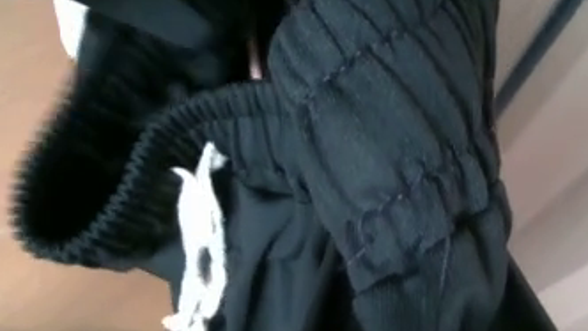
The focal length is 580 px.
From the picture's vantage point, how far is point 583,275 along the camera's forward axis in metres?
0.986

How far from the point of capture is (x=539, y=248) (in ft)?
3.407

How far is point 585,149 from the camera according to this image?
827 millimetres

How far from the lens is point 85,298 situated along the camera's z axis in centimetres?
123.3

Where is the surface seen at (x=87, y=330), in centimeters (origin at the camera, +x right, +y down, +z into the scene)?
(-41.7, 33.9, 119.8)

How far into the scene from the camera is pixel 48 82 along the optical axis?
4.919ft

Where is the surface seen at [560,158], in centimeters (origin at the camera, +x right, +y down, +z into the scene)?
(42.6, -1.2, 87.3)

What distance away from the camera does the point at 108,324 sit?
1211mm

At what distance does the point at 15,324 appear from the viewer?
1.181 metres

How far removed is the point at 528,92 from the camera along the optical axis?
2.799ft

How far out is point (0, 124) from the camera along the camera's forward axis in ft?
4.649
